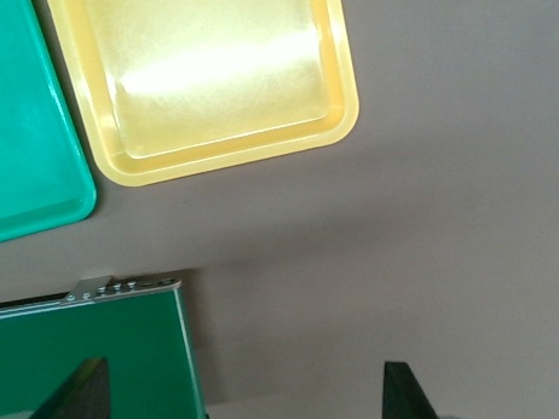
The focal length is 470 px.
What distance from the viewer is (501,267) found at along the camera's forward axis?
0.533 meters

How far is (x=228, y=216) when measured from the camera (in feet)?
1.647

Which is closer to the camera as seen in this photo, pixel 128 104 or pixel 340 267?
pixel 128 104

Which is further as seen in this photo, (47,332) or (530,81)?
(530,81)

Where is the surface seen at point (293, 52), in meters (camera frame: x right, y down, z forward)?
(0.014, -0.158, 0.470)

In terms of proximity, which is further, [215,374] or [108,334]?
[215,374]

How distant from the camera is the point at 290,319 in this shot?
532 millimetres

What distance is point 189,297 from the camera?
20.43 inches

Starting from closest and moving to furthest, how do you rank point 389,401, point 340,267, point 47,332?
point 389,401 → point 47,332 → point 340,267

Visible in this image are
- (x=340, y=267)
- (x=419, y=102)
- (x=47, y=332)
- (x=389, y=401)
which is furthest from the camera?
(x=340, y=267)

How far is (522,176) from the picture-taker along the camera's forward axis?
51.1 centimetres

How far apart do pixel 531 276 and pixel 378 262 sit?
0.601ft

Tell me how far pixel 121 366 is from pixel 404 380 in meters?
0.389

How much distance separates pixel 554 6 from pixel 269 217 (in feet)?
1.209

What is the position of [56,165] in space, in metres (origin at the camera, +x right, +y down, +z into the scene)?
(-0.229, -0.045, 0.479)

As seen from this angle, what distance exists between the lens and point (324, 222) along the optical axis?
509 mm

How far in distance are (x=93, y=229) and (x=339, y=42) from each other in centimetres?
31.7

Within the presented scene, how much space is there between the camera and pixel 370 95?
19.02 inches

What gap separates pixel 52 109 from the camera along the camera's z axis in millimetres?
466

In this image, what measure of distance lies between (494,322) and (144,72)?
47.9 centimetres

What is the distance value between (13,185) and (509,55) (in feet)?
1.751

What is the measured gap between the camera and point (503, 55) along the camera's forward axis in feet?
1.582

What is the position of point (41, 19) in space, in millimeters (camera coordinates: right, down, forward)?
(-231, -184, 448)
